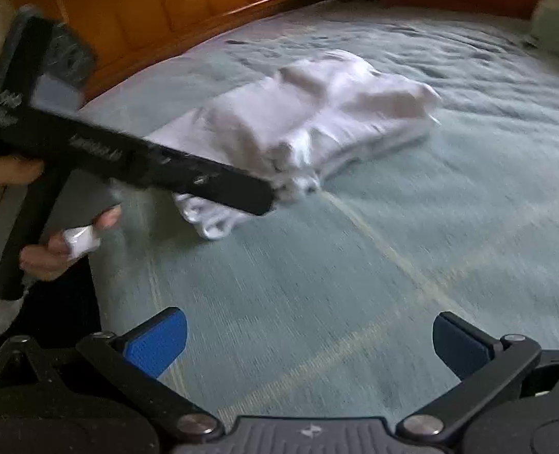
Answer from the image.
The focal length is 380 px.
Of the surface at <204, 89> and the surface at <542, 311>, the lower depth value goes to the surface at <542, 311>.
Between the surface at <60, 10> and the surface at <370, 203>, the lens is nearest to the surface at <370, 203>.
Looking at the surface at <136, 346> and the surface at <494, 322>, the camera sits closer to the surface at <136, 346>.
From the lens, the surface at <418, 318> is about 18.6 cm away.
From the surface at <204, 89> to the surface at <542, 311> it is 55.5 cm.
